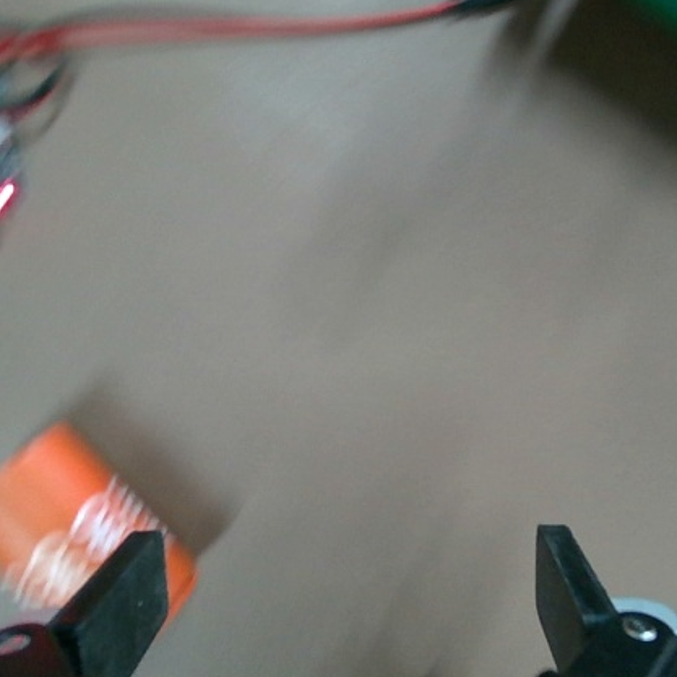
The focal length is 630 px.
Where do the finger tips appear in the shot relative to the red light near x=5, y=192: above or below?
Below.
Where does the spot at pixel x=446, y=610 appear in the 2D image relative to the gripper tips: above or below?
Below.
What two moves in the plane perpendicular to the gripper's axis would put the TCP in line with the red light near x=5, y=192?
139 millimeters left / 98 millimeters up.
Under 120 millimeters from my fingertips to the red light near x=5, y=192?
No.
